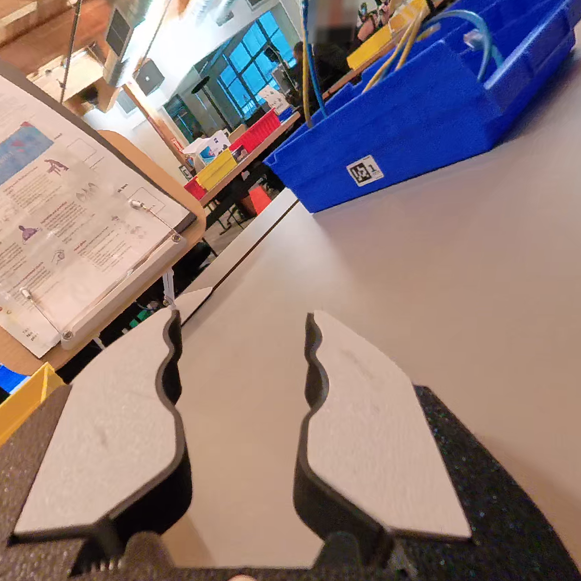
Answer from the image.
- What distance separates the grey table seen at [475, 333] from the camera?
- approx. 0.206 m
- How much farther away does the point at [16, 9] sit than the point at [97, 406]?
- approx. 3.732 m
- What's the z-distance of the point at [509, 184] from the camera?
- approx. 0.316 m
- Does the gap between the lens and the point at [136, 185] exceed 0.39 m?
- yes
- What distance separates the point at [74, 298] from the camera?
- approx. 0.449 m
